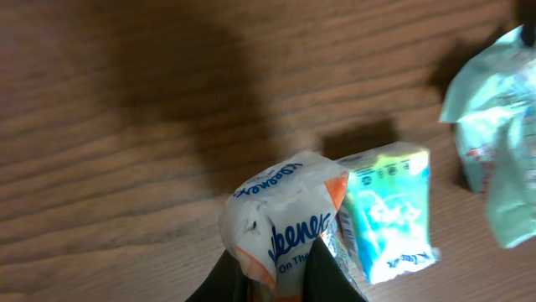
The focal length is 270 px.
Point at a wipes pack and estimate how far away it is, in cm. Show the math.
Position in the image: (281, 208)
Endpoints: (227, 202), (314, 239)
Apparent size = sqrt((314 - 227)^2 + (239 - 202)^2) = 95 px
Physical size ≈ 2.6 cm
Distance from the camera = focal length * physical size / apparent size = 270 * 2.6 / 95 = 7.4 cm
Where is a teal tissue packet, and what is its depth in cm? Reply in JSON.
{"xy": [490, 101], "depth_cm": 14.2}
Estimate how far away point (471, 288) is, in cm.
20.6
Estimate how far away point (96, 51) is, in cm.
13.8
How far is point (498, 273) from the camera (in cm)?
20.8
